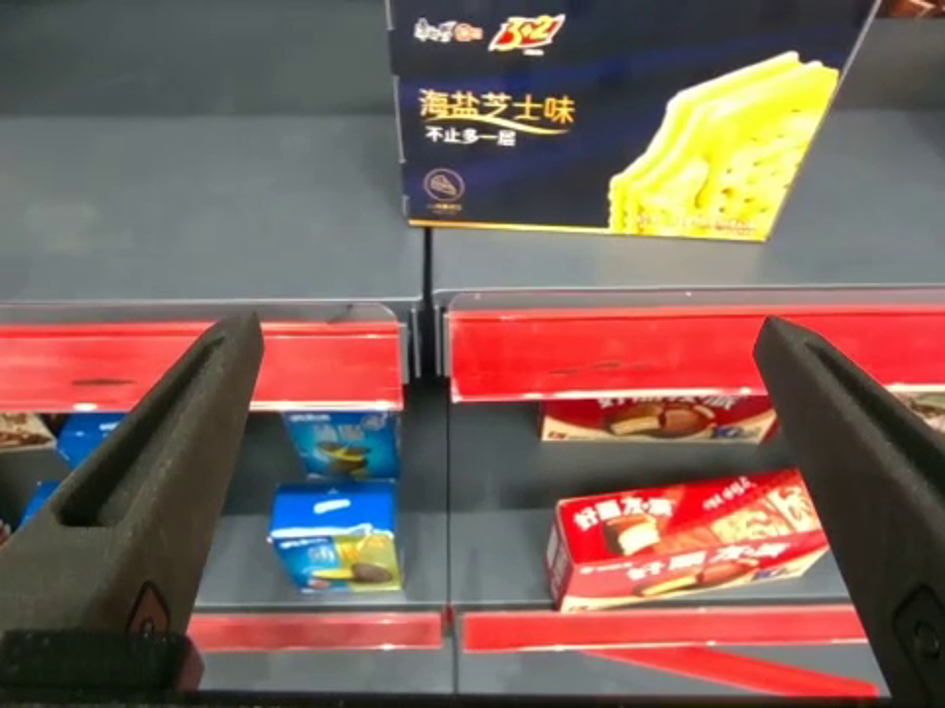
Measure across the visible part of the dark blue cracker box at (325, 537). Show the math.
Physical span ~ 9.6 cm
Opposite edges: (270, 539), (394, 535)
Span in the image = sqrt((394 - 270)**2 + (539 - 535)**2) = 124 px
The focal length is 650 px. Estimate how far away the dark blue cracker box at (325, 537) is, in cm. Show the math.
Depth = focal length * physical span / span in the image = 650 * 9.6 / 124 = 50.3 cm
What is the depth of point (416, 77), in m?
0.234
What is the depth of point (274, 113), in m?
0.352
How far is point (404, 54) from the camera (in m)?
0.227
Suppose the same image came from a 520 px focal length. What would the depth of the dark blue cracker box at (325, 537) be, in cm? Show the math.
Depth = focal length * physical span / span in the image = 520 * 9.6 / 124 = 40.3 cm
